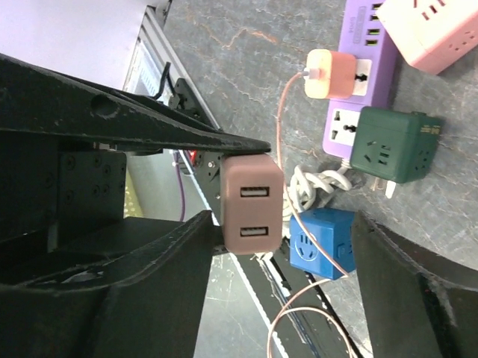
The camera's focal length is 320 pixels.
If this image were split down the middle into two tiles, which tile would lack the green cube socket seen at column 396, row 139, right or left? -> left
Looking at a transparency of this image from its reverse side, is the purple power strip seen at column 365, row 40 to the right or left? -> left
